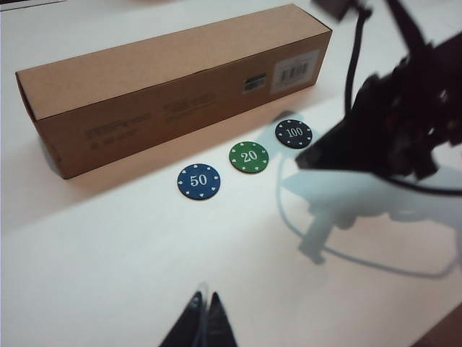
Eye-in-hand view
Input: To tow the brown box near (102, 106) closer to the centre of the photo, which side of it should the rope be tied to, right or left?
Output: right
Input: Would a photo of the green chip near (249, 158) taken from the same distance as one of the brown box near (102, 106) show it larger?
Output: no
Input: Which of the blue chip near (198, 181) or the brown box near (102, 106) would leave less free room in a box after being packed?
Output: the brown box
